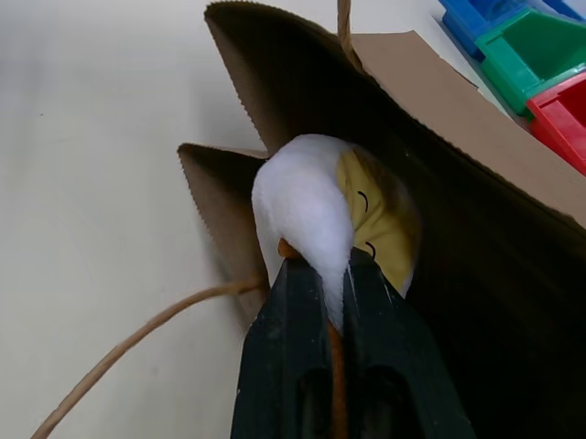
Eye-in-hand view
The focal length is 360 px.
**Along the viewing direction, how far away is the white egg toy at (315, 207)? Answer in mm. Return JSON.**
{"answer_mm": 79}

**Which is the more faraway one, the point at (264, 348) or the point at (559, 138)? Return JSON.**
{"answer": "point at (559, 138)"}

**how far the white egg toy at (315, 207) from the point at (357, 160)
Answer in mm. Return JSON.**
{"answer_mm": 48}

